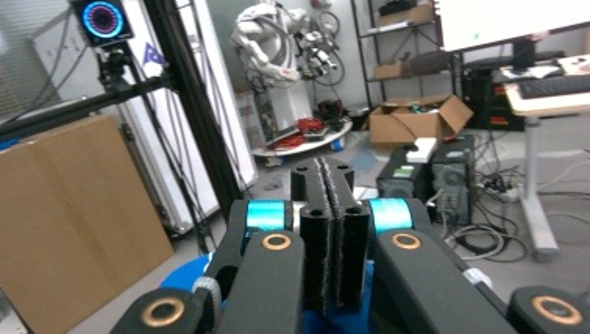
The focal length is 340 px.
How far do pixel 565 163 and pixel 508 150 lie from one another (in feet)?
1.066

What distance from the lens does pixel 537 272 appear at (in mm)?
1307

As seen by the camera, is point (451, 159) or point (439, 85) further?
point (439, 85)

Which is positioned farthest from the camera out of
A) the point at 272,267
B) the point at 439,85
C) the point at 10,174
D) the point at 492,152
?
the point at 439,85

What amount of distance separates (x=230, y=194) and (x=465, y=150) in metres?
1.103

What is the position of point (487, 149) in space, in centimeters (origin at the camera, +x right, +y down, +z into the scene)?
(129.9, -12.0, 232.5)

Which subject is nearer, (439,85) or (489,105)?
(489,105)

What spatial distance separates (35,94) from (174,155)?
1.737 metres

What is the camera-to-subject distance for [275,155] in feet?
9.510

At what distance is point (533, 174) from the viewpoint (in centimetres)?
153.0

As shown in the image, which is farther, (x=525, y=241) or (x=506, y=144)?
(x=506, y=144)

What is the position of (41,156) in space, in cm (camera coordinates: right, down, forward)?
(-112.3, -4.5, 145.7)

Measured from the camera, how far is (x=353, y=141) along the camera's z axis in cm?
310.3

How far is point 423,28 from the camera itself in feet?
9.447

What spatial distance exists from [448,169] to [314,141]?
4.757ft

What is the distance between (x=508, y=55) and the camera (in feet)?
8.253

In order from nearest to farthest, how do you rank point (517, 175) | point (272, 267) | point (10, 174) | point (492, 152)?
point (272, 267) → point (10, 174) → point (517, 175) → point (492, 152)

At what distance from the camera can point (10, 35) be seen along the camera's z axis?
2.087 metres

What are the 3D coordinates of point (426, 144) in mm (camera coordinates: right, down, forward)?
(633, -108, 1654)

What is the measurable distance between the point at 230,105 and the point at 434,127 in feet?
4.575

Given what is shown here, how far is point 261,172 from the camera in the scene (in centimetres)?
290.5

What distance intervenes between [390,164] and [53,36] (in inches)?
82.14

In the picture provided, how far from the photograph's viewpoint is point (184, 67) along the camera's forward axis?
1.201 meters
